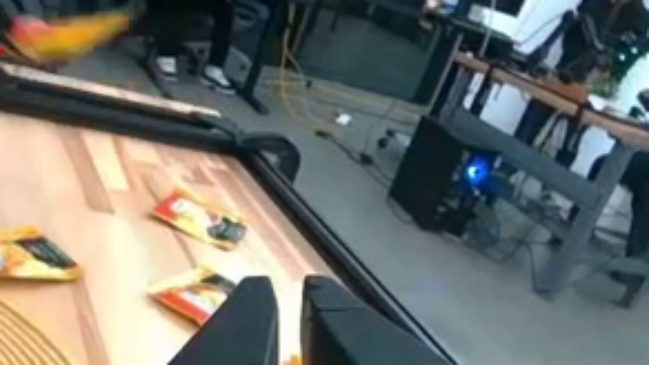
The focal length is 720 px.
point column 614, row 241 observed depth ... 371.2 cm
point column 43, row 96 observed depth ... 74.0 cm
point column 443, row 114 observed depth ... 378.4 cm
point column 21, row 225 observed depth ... 49.5 cm
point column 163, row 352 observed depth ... 42.2 cm
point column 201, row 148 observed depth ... 81.0 cm
